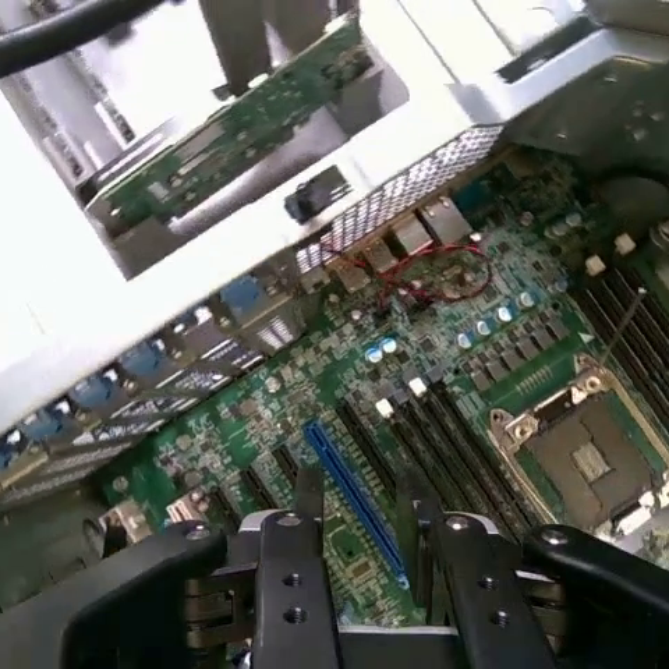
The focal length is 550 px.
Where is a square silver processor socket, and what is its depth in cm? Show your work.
Pixel: (588, 452)
Edge pixels: (528, 494), (644, 416)
Span in the image = √((644 - 528)² + (494 - 416)²) = 140 px
True span ≈ 7.6 cm
Depth = focal length · true span / span in the image = 550 · 7.6 / 140 = 29.9 cm
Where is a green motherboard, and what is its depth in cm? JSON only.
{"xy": [462, 375], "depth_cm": 29.9}
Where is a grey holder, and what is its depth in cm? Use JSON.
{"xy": [148, 245], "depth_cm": 30.9}
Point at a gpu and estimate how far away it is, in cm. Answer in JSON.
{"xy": [240, 124], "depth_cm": 26.8}
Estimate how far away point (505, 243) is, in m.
0.306
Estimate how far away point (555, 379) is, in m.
0.297
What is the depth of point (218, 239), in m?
0.158
